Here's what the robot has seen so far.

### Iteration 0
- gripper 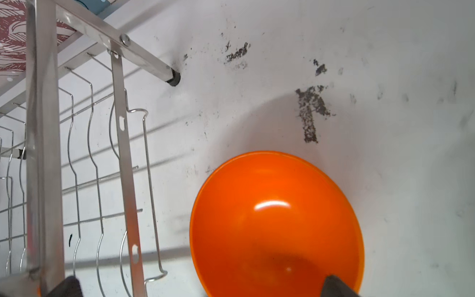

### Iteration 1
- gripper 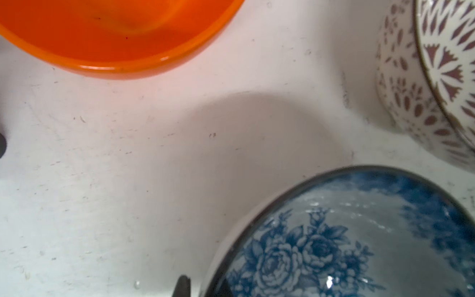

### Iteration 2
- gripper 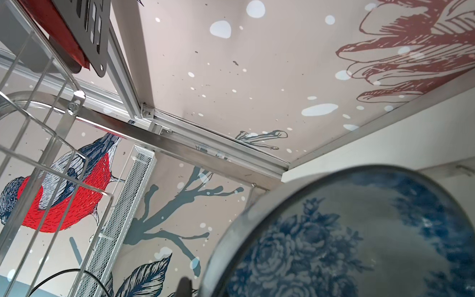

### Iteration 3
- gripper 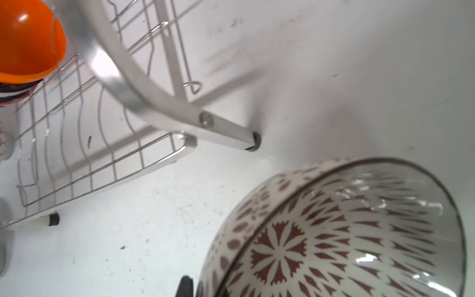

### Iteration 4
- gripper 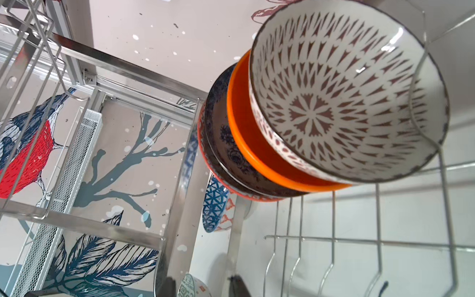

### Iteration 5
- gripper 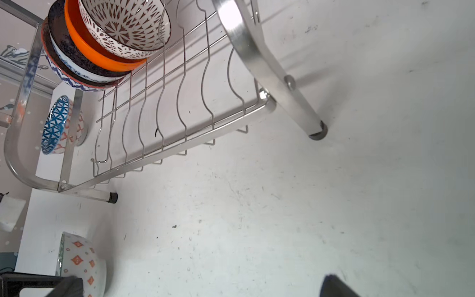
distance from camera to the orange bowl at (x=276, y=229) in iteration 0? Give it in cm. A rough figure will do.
20
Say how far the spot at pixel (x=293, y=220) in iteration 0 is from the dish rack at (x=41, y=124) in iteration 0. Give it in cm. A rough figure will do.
18
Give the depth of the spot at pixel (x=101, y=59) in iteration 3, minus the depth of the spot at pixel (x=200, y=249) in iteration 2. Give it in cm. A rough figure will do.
-53
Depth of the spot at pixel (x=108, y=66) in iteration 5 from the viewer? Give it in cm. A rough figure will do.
28
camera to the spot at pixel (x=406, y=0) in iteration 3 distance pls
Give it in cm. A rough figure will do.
17
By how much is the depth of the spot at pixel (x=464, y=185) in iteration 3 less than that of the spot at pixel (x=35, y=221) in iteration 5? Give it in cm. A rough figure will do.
35
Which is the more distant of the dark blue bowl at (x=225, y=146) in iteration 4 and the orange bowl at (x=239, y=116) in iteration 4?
dark blue bowl
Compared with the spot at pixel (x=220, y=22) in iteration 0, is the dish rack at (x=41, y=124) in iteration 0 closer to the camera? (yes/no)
Yes.
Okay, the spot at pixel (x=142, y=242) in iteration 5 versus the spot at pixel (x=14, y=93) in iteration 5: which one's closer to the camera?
spot at pixel (x=142, y=242) in iteration 5
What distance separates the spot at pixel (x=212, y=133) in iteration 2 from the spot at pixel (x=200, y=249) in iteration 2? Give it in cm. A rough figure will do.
28
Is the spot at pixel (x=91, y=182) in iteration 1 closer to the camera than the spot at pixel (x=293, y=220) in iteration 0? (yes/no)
Yes.
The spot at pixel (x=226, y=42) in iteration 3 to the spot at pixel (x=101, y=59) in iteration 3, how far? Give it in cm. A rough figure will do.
16
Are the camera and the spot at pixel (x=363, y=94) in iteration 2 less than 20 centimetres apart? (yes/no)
No.
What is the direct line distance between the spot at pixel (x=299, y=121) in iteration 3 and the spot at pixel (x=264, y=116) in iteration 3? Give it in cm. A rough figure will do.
3
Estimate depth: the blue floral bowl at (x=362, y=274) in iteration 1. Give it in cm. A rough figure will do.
13
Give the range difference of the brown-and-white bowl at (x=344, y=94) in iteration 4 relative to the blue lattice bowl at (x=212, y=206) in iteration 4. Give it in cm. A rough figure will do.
-26
